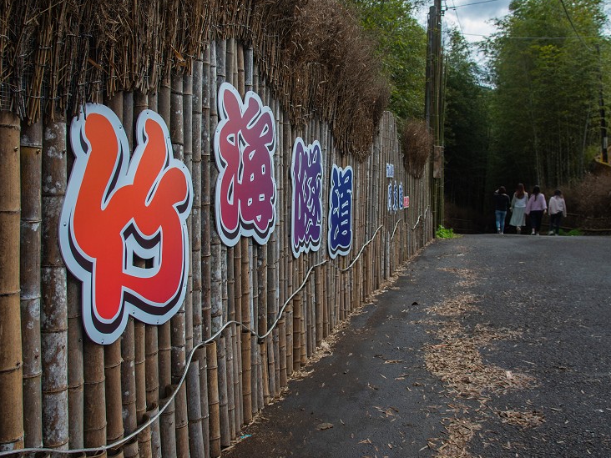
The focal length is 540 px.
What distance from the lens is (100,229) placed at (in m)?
2.17

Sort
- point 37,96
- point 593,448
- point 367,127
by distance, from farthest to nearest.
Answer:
point 367,127 > point 593,448 > point 37,96

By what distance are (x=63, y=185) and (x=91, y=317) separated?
20.6 inches

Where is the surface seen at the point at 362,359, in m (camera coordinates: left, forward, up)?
(-0.46, 4.44, -1.06)

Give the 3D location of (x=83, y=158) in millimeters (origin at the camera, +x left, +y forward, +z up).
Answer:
(848, 2068, 272)

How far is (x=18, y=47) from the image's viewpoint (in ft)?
5.84

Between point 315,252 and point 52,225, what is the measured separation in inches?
120

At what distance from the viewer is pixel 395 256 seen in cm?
810

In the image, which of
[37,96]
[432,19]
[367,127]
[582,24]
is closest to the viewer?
[37,96]

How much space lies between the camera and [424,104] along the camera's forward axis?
46.8 ft

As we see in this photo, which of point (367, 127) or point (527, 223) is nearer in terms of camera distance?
point (367, 127)

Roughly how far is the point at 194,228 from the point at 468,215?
23.9 meters

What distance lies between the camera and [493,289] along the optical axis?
6.56m

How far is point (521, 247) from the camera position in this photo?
373 inches

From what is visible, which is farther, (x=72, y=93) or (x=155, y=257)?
(x=155, y=257)

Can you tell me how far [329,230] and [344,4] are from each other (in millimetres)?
2111

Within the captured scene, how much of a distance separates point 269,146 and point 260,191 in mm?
350

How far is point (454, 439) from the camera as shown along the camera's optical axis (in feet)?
10.3

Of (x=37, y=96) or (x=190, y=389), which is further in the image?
(x=190, y=389)

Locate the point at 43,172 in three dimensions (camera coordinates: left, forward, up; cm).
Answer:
(94, 193, 20)

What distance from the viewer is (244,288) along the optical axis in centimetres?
343

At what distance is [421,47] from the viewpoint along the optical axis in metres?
14.8

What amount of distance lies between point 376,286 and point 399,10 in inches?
277
